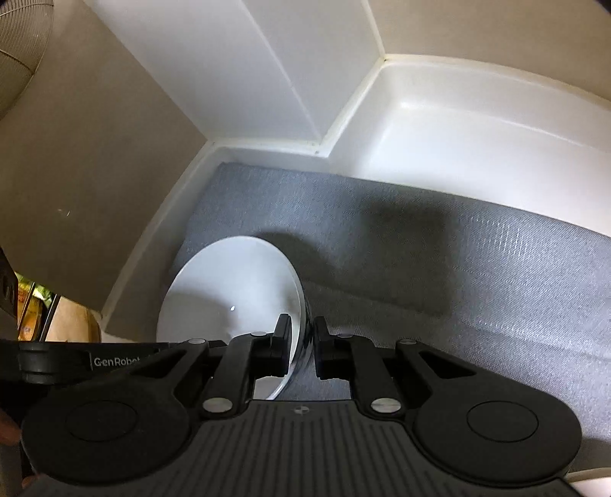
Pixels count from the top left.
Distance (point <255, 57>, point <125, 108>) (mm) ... 124
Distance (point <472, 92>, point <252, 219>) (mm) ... 244
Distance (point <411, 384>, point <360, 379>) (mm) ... 17
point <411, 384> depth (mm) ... 73
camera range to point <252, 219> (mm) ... 241
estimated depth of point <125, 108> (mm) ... 180
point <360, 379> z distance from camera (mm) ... 69
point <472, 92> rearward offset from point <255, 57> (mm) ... 60
